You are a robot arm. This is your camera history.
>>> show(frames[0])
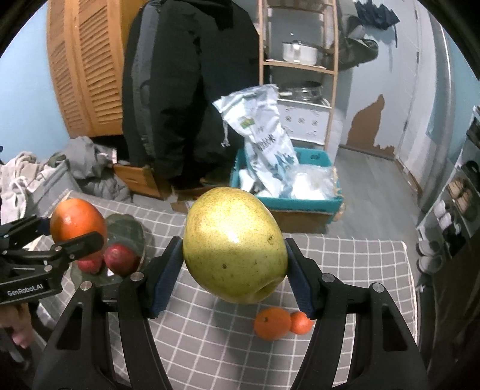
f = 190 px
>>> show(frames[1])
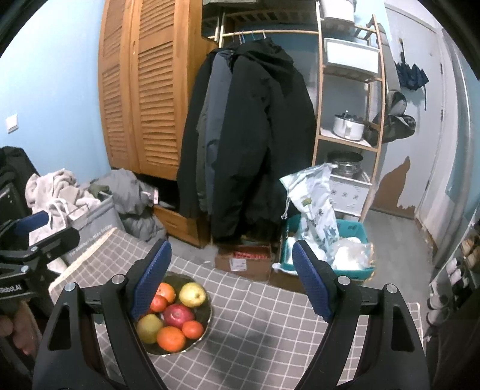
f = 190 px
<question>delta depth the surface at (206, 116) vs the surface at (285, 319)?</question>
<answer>9.4 inches.</answer>
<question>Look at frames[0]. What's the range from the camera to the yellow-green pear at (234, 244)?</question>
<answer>3.2 inches.</answer>
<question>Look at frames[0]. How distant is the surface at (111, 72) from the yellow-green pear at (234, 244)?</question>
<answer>34.3 inches.</answer>
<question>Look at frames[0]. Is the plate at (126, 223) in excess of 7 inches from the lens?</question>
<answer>Yes.</answer>
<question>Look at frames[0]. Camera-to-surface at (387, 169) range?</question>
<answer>46.8 inches.</answer>
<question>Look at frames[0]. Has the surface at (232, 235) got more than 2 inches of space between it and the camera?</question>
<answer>Yes.</answer>
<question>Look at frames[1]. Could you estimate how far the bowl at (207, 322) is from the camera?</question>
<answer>13.0 inches.</answer>
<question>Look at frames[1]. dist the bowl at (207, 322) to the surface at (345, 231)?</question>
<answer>26.4 inches.</answer>
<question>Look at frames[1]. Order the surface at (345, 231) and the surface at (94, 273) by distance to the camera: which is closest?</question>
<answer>The surface at (94, 273).</answer>
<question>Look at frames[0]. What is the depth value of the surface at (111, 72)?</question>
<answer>21.0 inches.</answer>
